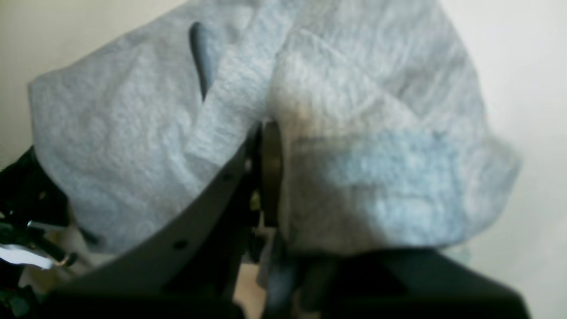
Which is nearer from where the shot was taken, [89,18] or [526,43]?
[526,43]

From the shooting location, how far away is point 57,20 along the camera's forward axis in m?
0.23

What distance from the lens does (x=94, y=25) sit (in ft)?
0.70

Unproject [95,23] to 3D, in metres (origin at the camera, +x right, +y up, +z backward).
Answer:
(-0.167, 0.121, -0.213)

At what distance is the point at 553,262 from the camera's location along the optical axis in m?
0.14

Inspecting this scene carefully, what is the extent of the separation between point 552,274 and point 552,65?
0.405 feet

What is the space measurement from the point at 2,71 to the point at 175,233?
1.215 feet

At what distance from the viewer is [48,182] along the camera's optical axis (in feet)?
0.71

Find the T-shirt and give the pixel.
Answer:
(355, 146)

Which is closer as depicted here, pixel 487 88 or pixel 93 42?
pixel 487 88

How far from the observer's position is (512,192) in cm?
14.0

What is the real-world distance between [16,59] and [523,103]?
443mm

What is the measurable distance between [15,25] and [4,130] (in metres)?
0.12

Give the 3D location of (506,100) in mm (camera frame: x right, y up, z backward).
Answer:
(126, 34, -136)

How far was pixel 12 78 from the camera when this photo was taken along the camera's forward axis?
0.857ft

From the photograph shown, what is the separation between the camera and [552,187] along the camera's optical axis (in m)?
0.14

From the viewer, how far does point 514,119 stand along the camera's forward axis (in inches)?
5.37
